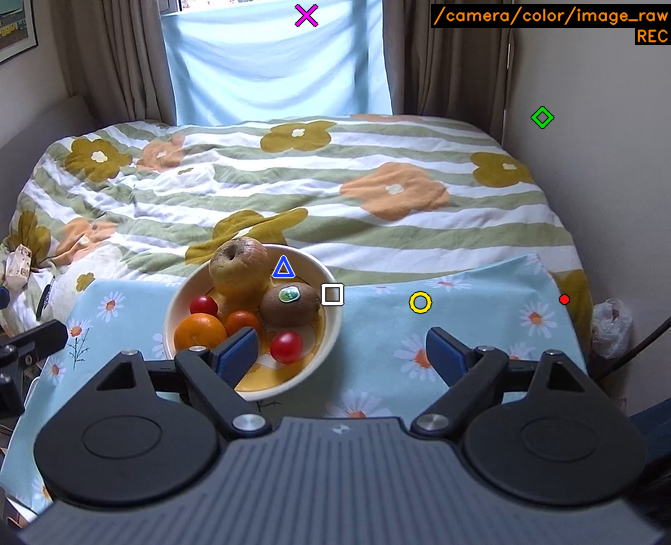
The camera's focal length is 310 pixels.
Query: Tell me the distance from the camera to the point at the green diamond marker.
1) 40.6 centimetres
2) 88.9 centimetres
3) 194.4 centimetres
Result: 2)
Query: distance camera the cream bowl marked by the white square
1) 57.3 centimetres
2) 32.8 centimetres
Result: 2)
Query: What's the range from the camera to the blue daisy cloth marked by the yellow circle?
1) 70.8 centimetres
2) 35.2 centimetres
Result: 2)
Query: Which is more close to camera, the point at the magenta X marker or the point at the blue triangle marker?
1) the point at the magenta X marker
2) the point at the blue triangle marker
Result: 2)
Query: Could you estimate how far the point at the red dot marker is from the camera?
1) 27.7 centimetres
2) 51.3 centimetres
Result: 2)
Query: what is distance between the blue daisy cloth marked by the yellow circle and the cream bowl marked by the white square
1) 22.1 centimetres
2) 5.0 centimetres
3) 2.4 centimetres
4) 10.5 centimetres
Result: 4)
